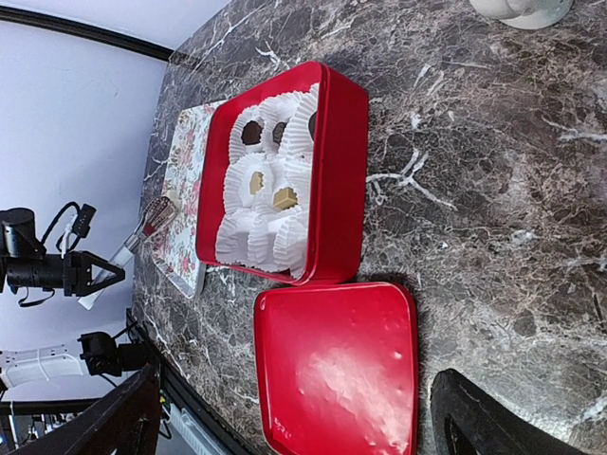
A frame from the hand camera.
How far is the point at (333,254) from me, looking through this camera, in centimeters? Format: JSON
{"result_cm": 24.0}

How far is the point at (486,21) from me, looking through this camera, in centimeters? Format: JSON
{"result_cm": 18.6}

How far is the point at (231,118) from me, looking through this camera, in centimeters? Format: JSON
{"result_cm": 37.2}

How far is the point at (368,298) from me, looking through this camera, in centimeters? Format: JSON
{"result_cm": 25.0}

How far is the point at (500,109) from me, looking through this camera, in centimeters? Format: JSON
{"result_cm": 18.3}

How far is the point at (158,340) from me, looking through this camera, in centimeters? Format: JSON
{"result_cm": 59.6}

